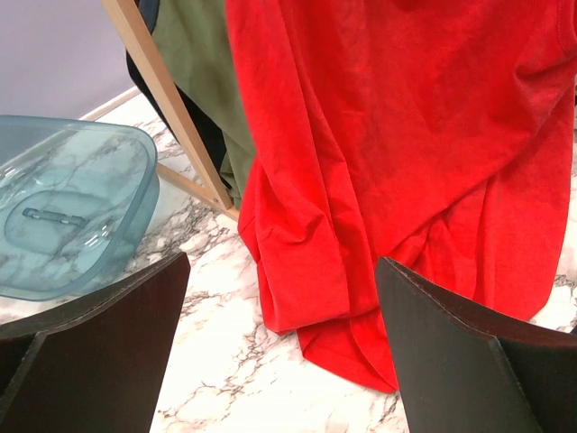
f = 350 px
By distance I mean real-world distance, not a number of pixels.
The straight-line distance between point [66, 213] and point [356, 229] is 17.4 in.
Of the two, point [393, 317] and point [356, 229], the one nearest the camera is point [393, 317].
Looking through the camera, point [66, 213] is about 20.7 in away.
Straight-line distance, point [20, 390] to point [499, 124]: 16.1 in.
Point [20, 390] sits 2.4 in from the camera.
The distance between the camera and point [355, 390] comes out to 14.2 in.
From where the picture was taken, point [276, 326] is about 13.8 in away.
